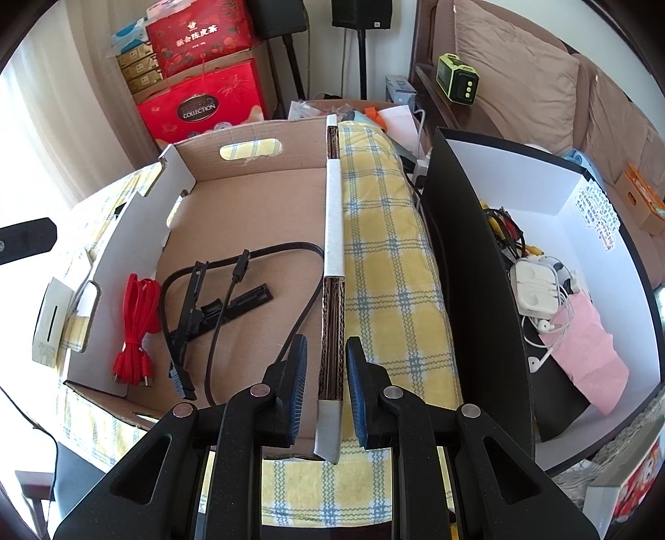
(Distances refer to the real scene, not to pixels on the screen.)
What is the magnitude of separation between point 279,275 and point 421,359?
11.6 cm

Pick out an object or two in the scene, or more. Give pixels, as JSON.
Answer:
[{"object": "pink bag", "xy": [586, 349]}, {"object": "black cable", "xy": [267, 250]}]

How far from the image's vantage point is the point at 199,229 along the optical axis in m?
0.22

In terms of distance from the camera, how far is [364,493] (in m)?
0.11

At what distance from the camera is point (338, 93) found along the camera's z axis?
0.82 meters

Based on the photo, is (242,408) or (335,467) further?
(335,467)

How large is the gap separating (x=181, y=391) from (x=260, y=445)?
0.10 meters

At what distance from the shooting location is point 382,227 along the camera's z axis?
206 millimetres

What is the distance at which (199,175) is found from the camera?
25.0 cm

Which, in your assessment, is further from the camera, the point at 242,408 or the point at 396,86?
the point at 396,86

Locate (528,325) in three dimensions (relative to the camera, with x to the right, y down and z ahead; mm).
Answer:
(204, 50, 197)

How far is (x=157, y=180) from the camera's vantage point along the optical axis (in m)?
0.20

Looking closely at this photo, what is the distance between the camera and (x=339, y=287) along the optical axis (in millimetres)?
113

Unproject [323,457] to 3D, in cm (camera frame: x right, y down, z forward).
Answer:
(-0.1, 6.6, 7.7)

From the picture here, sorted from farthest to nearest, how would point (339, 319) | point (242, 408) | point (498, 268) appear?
point (498, 268)
point (339, 319)
point (242, 408)

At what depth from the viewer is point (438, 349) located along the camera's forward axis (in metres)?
0.15

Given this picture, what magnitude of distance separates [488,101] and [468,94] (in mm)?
267

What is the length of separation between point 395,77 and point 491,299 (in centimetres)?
94.8
